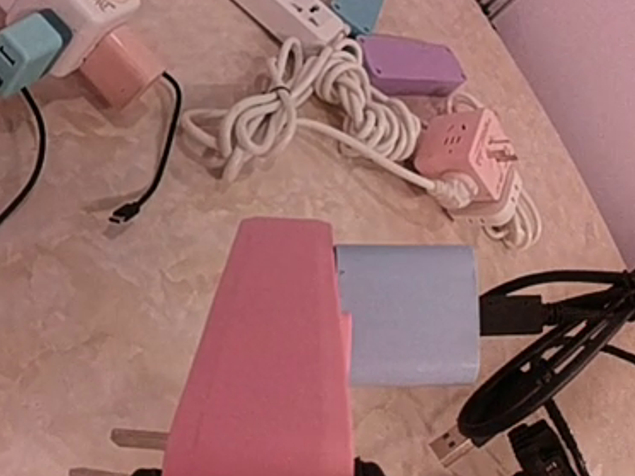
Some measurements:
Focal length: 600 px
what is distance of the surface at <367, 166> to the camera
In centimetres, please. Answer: Roughly 51.9 cm from the viewpoint.
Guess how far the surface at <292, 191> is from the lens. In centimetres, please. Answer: 45.4 cm, roughly.
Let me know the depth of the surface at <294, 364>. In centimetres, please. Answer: The camera is 11.1 cm from the surface at <294, 364>.
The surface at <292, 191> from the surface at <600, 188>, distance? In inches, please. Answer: That's roughly 23.3 in.
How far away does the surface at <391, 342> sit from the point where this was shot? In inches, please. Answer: Roughly 6.6 in from the viewpoint.
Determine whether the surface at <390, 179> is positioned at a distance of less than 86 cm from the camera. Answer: Yep
